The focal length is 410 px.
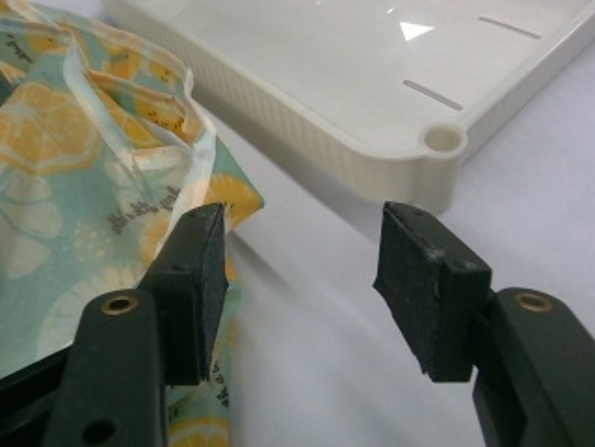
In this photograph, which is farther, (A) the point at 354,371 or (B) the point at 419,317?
(A) the point at 354,371

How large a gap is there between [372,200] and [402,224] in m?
0.084

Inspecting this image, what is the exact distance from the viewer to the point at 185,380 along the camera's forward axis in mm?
73

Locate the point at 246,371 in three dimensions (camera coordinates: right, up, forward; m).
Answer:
(-0.019, -0.055, 0.151)

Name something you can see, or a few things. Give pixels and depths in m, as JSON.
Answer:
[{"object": "white tray", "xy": [406, 159], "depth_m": 0.145}, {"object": "bare desk", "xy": [566, 215], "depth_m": 0.161}]

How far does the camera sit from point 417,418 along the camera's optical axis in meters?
0.132

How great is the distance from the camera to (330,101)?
21.6 centimetres

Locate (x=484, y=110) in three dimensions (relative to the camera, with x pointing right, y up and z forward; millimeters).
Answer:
(69, 41, 151)

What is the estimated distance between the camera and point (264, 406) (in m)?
0.142

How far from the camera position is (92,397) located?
1.90 inches

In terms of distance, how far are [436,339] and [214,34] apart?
0.262 metres

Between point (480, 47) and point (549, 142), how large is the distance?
0.069m

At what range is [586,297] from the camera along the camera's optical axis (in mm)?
143

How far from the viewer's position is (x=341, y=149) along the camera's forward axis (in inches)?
6.27

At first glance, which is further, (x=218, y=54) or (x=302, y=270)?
(x=218, y=54)

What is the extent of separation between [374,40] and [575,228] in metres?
0.148

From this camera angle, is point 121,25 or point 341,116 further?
point 121,25

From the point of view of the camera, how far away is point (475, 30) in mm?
225
